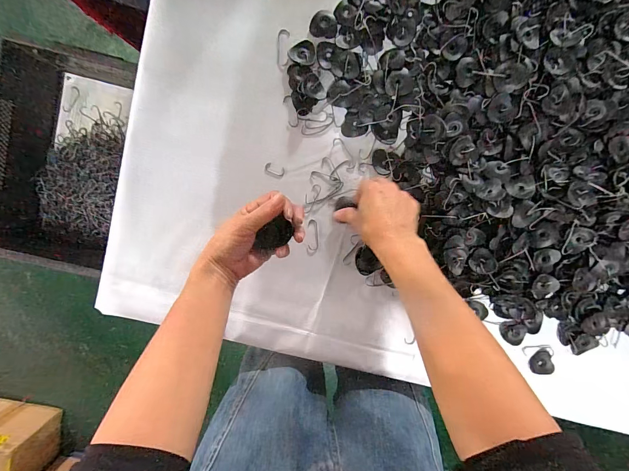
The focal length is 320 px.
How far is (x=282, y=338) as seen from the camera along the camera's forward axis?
46.3cm

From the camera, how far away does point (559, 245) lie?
42.3 cm

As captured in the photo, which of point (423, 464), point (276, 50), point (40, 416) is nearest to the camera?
point (423, 464)

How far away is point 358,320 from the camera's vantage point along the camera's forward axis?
1.532 ft

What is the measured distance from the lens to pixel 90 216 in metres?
0.587

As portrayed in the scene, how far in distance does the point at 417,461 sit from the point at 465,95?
1.491ft

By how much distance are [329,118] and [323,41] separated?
0.097m

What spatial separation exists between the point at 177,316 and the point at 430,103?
392mm

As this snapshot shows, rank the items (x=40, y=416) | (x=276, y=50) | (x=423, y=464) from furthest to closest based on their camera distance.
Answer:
(x=40, y=416), (x=276, y=50), (x=423, y=464)

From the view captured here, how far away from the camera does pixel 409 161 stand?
0.434 meters

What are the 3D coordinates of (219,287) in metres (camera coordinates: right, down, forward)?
(-0.098, 0.054, 0.336)

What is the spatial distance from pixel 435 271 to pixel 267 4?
396 millimetres

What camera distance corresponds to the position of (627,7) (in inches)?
15.30

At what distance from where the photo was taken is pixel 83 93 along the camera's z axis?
1.928 ft

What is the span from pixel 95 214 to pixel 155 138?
267 mm

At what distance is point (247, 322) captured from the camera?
46.1 centimetres

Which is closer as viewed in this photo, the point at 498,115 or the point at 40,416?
the point at 498,115

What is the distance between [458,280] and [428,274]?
0.163 meters

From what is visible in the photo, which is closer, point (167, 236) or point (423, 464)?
point (423, 464)

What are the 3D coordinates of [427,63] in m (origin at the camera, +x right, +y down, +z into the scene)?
(0.144, -0.220, 0.413)

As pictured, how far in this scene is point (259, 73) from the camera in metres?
0.427

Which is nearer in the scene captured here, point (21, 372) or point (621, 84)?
point (621, 84)

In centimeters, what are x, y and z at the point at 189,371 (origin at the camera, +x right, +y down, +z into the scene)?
(-11.0, 11.9, 28.5)
